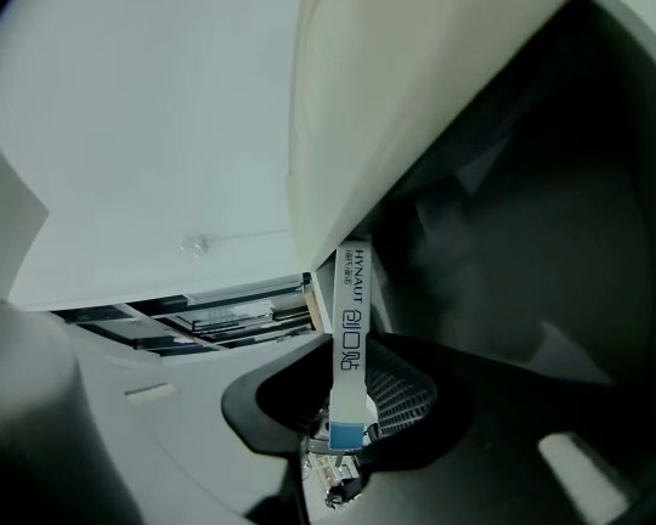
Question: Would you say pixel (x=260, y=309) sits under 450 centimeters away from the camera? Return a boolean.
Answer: True

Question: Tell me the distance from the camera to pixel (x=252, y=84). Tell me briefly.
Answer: Looks like 29.8 centimeters.

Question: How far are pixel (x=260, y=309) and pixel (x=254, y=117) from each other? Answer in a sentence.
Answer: I get 227.6 centimeters.

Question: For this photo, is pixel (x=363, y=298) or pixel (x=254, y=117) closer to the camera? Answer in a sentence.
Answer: Pixel (x=363, y=298) is nearer the lens.

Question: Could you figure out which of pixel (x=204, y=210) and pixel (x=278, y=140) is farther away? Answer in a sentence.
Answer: The farther one is pixel (x=204, y=210).

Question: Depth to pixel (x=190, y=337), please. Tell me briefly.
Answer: Estimated at 241.0 centimeters.

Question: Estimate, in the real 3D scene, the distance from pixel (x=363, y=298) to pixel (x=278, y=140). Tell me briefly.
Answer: Looks like 51.4 centimeters.

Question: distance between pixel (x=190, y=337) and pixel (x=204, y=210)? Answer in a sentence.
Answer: I'd say 280.1 centimeters.

